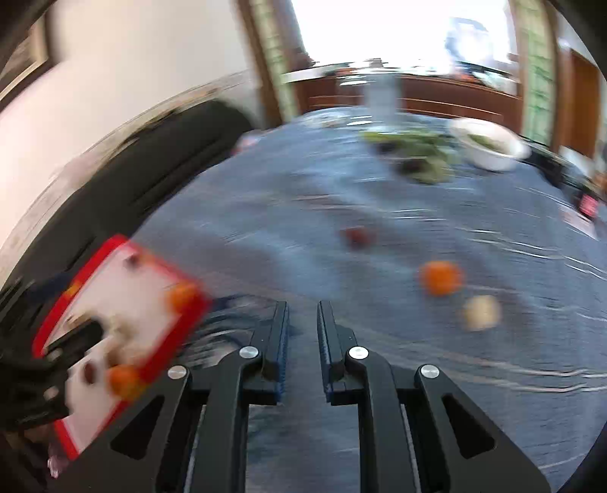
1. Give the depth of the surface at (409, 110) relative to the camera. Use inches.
Its depth is about 32.8 in.
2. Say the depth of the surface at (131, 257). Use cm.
It's roughly 27.5 cm from the lens.
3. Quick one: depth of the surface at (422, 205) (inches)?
Maybe 9.7 in.
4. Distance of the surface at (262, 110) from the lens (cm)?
Approximately 154.4 cm.
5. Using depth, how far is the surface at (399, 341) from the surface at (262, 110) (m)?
Just about 1.833 m.
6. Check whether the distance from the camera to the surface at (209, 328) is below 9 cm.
No
